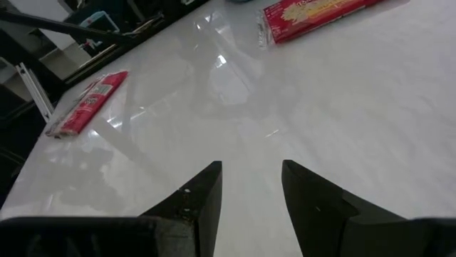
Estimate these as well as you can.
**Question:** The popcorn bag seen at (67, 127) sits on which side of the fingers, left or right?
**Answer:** left

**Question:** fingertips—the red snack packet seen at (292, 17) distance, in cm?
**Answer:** 26.1

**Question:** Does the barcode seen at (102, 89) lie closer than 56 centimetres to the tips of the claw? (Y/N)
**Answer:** Y

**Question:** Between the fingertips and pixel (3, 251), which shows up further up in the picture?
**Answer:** the fingertips

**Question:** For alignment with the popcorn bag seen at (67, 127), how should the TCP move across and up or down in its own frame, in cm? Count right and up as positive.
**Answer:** [-28.2, -7.5]

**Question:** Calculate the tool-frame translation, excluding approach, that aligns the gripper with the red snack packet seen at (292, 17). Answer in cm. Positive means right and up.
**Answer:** [7.1, 8.8]

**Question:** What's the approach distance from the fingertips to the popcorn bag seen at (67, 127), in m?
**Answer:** 0.263

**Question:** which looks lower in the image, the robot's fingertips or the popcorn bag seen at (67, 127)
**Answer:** the robot's fingertips

